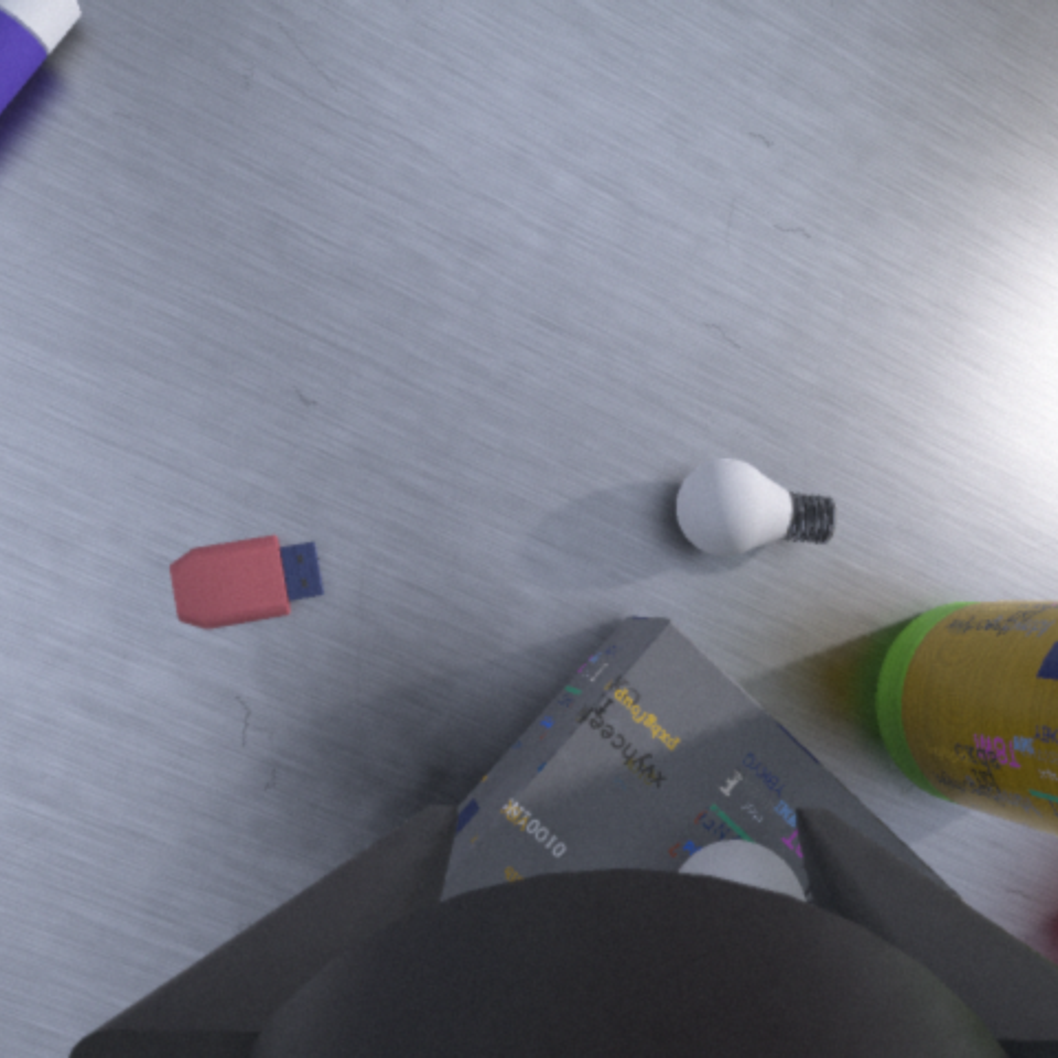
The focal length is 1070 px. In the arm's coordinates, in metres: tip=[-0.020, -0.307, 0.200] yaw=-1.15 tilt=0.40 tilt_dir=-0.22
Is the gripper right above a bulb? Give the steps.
Bulb: at (748, 510)
Going straight down, the gripper lands at: (519, 733)
Gap right in the image ≈ 0.057 m
Gap up in the image ≈ 0.060 m
Image right, in the arm's axes = (cos(yaw), sin(yaw)) = (cos(-1.15), sin(-1.15)) = (0.408, -0.913)
Image up, in the arm's axes = (-sin(yaw), cos(yaw)) = (0.913, 0.408)
Move = gap right · image right + gap up · image up = 0.057 · (0.408, -0.913) + 0.060 · (0.913, 0.408) = (0.078, -0.028) m
Target = tip + move = (-0.020, -0.307) + (0.078, -0.028) = (0.058, -0.335) m
Length of the move = √(0.078² + (-0.028)²) = 0.083 m
Lined up (within 0.02 m)? 0.083 ≥ 0.02, so no
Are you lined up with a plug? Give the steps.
Plug: at (243, 580)
Going straight down, the gripper lands at: (519, 733)
Gap right in the image ≈ -0.072 m
Gap up in the image ≈ 0.041 m
Image right, in the arm's axes = (cos(yaw), sin(yaw)) = (cos(-1.15), sin(-1.15)) = (0.408, -0.913)
Image up, in the arm's axes = (-sin(yaw), cos(yaw)) = (0.913, 0.408)
Move = gap right · image right + gap up · image up = -0.072 · (0.408, -0.913) + 0.041 · (0.913, 0.408) = (0.008, 0.082) m
Target = tip + move = (-0.020, -0.307) + (0.008, 0.082) = (-0.012, -0.225) m
Length of the move = √(0.008² + 0.082²) = 0.082 m
Lined up (within 0.02 m)? 0.082 ≥ 0.02, so no
